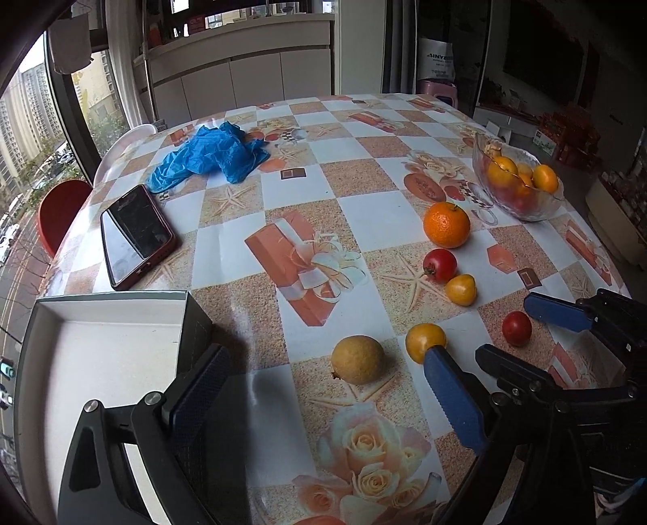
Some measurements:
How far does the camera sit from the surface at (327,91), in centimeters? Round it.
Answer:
122
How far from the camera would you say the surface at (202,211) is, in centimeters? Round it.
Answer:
21
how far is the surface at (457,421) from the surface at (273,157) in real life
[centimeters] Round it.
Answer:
29
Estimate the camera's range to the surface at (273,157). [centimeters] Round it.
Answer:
26
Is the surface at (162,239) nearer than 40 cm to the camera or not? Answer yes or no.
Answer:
yes
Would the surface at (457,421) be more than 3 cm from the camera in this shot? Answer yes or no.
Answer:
yes
